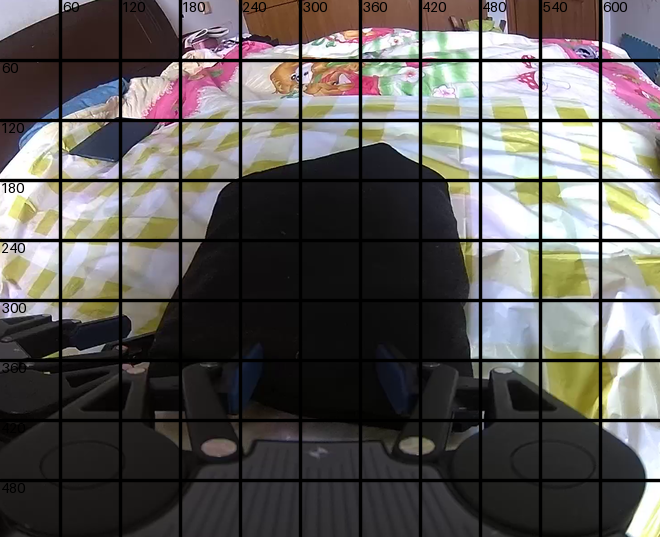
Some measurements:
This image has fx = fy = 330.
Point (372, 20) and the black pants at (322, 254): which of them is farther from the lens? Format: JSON {"value": "point (372, 20)"}
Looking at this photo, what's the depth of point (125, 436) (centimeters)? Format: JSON {"value_cm": 5.2}
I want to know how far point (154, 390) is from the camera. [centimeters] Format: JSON {"value_cm": 7.7}
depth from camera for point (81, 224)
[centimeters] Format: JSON {"value_cm": 44.9}
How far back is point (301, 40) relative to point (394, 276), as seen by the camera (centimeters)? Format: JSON {"value_cm": 173.2}
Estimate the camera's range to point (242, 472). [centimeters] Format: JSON {"value_cm": 4.9}
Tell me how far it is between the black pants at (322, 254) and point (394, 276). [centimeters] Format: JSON {"value_cm": 5.2}
